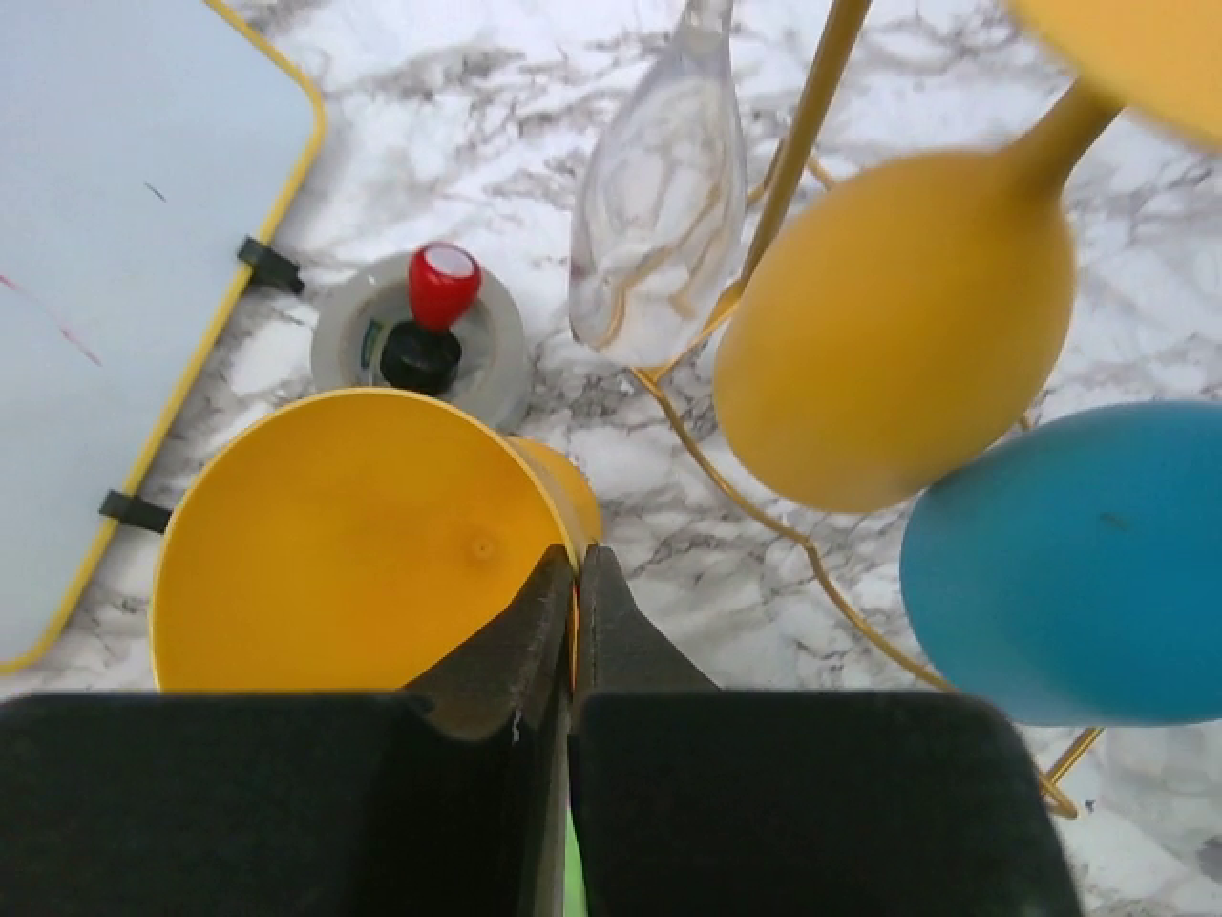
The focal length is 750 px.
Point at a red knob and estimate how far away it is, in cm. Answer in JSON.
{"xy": [443, 276], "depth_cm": 35.4}
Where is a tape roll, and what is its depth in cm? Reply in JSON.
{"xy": [358, 314], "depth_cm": 38.8}
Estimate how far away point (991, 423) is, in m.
0.173
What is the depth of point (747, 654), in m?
0.390
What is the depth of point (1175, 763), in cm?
37.9
